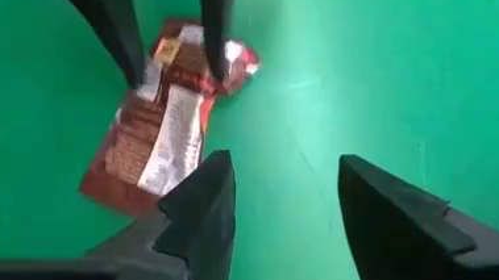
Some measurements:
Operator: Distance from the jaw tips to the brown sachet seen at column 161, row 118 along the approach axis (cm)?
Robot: 14.0
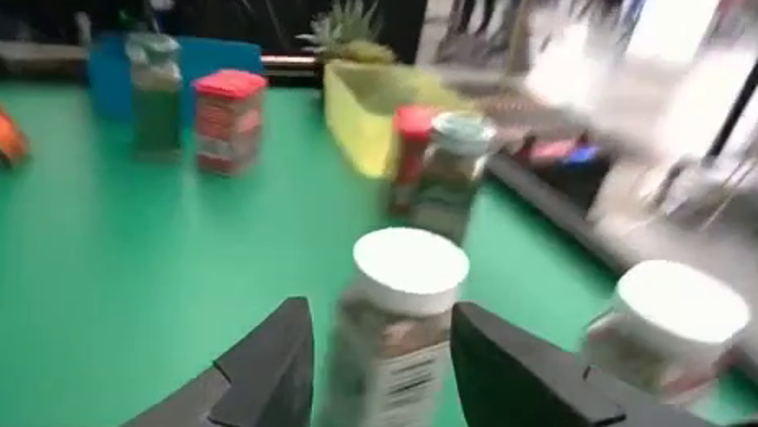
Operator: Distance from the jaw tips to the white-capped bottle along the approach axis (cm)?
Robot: 8.6
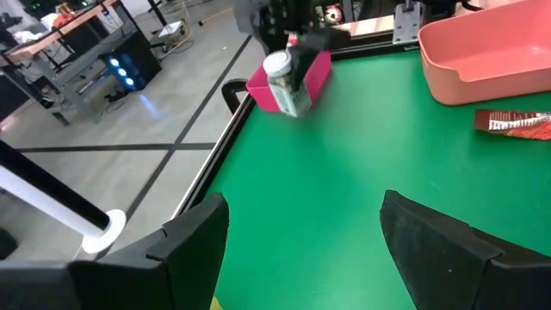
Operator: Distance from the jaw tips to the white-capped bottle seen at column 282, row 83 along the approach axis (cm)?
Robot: 33.7
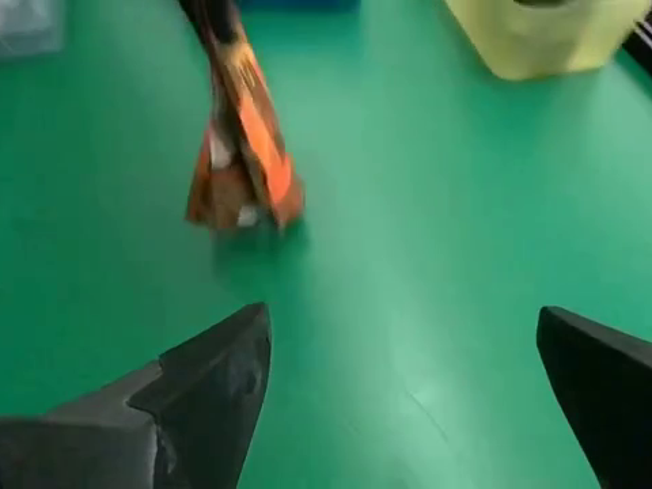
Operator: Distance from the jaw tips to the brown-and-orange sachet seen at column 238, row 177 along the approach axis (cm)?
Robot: 13.8
